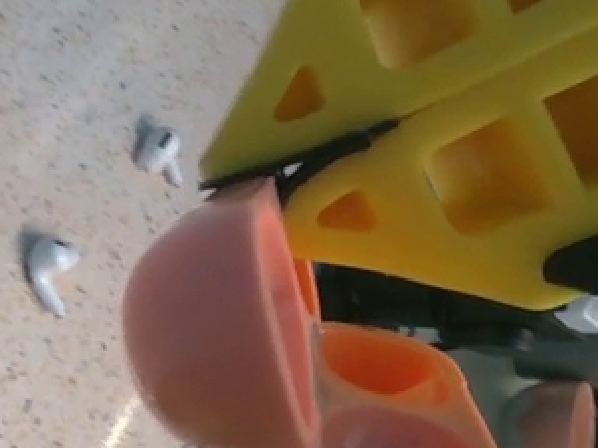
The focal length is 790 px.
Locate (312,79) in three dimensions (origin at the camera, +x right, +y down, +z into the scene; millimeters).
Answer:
(1, -15, 85)

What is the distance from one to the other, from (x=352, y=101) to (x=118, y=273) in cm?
28.2

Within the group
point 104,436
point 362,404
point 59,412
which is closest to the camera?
point 362,404

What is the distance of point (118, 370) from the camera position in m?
0.348

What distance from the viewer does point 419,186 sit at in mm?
84

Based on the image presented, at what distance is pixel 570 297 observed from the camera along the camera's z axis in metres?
0.084

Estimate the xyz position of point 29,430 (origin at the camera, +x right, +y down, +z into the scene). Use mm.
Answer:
(-108, 83, 301)

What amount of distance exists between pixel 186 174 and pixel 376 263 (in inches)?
12.48

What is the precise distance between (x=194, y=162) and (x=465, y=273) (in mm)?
326

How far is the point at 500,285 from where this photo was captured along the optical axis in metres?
0.085

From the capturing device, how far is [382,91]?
0.271 ft

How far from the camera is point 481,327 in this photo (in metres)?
0.476

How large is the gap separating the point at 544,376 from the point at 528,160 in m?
0.841

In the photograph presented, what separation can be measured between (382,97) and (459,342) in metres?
0.422

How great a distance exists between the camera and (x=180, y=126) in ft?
1.287

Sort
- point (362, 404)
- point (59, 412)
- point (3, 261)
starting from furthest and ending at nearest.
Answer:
1. point (59, 412)
2. point (3, 261)
3. point (362, 404)

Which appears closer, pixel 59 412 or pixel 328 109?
pixel 328 109

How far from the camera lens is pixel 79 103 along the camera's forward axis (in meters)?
0.332

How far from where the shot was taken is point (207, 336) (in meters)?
0.057

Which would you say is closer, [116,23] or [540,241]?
[540,241]

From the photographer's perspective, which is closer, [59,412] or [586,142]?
[586,142]

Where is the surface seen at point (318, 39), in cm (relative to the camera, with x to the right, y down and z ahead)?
(0.2, -1.9, 8.3)

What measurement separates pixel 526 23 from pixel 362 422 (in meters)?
0.041
